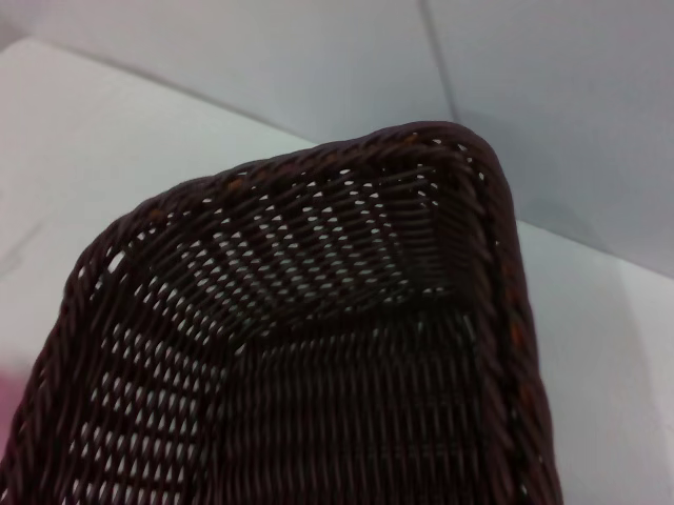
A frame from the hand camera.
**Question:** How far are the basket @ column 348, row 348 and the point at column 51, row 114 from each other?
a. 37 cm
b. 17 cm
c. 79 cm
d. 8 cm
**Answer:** a

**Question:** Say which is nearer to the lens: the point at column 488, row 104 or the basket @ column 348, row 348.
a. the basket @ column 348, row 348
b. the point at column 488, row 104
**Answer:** b

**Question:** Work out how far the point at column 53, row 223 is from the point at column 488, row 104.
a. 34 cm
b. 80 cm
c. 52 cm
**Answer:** a

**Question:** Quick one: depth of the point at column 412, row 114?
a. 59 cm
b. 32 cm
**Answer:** b

